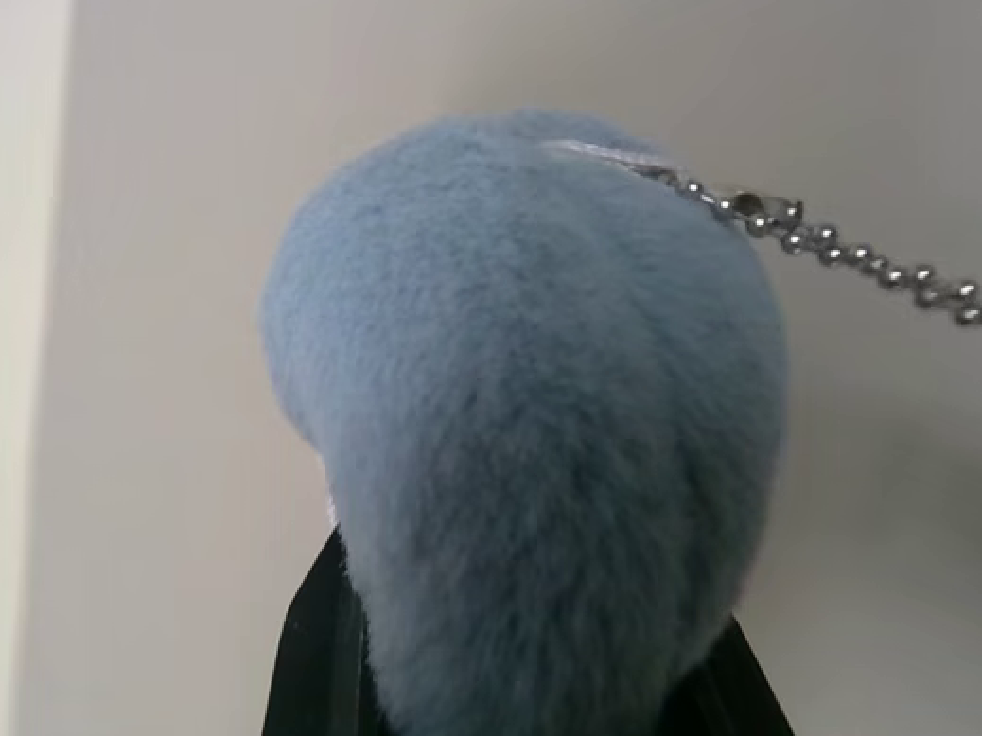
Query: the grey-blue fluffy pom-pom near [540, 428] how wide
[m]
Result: 0.042 meters.
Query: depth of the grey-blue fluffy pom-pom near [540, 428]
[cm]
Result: 5.6 centimeters.
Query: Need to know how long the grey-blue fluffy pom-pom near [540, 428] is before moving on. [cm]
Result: 6.0 centimeters.
